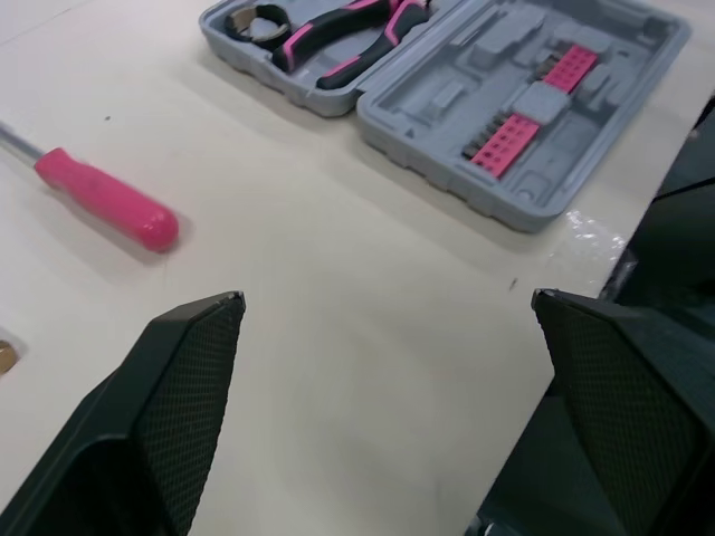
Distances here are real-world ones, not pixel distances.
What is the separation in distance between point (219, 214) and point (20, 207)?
0.345 ft

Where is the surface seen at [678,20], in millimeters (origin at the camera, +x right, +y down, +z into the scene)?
(200, -155, 271)

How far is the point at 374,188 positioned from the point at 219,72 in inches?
5.30

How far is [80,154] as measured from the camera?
24.4 cm

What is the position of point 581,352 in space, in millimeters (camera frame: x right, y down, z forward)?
(42, 15, 82)

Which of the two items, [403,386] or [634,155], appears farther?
[634,155]

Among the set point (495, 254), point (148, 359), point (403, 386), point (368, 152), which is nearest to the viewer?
point (148, 359)

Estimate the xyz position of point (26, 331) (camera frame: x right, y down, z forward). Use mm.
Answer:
(-145, 27, 191)

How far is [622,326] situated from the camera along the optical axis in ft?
0.23

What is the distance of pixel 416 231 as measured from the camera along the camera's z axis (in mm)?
214

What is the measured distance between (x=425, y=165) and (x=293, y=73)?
10.6 cm

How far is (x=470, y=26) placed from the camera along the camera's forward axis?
0.903ft

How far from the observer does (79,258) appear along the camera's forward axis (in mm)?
210

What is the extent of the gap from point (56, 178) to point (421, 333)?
192 mm

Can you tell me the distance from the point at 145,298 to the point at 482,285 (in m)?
0.15

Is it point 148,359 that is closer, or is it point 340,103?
point 148,359

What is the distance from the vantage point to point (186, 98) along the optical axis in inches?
10.36

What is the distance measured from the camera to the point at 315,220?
218 millimetres

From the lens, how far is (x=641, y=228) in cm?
21.9

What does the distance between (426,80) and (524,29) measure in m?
0.08

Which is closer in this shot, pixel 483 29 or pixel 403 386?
pixel 403 386

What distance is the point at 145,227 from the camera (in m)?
0.20

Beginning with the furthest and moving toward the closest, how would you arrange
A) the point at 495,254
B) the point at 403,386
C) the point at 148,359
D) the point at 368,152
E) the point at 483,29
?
the point at 483,29
the point at 368,152
the point at 495,254
the point at 403,386
the point at 148,359
